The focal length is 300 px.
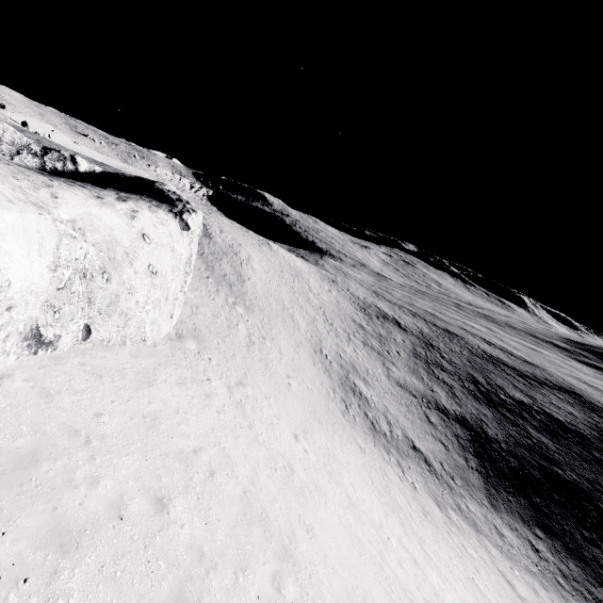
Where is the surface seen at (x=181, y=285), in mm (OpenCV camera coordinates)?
(-7595, -1042, 19062)

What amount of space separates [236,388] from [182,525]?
11263 mm

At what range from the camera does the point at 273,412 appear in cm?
2014

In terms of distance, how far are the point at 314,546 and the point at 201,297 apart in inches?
842

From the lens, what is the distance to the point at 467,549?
23406mm

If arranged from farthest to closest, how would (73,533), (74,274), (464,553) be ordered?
(464,553)
(74,274)
(73,533)

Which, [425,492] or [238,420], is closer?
[238,420]

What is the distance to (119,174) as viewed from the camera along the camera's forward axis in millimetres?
20391

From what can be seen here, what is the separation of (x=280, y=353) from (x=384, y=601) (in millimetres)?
21645

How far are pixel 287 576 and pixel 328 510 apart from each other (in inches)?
245

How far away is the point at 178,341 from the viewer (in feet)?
59.7

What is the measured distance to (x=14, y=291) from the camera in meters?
7.54

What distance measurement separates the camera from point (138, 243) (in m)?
13.9

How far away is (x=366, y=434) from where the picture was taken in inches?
1207

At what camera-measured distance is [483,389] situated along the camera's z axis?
55.6 metres

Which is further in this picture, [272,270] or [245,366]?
[272,270]

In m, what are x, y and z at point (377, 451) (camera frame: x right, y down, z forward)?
(7.35, 14.56, 29.22)

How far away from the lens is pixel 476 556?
23.2 meters

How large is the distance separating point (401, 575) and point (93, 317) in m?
17.3

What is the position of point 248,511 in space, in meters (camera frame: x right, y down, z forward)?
(-1.71, 6.72, 9.67)

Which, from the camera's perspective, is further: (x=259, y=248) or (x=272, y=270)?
(x=259, y=248)

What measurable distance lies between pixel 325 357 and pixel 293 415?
649 inches

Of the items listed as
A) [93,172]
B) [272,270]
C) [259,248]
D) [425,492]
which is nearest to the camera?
[93,172]
